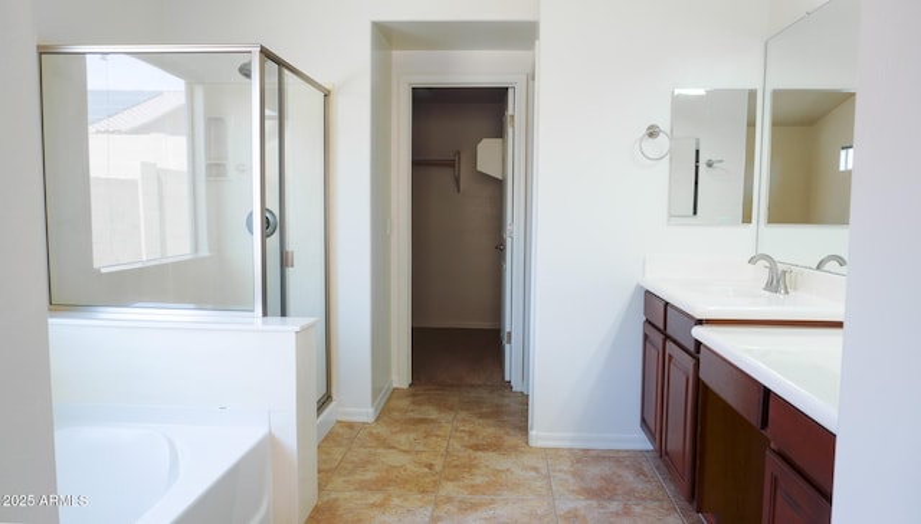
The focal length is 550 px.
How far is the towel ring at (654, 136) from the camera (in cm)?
262.3
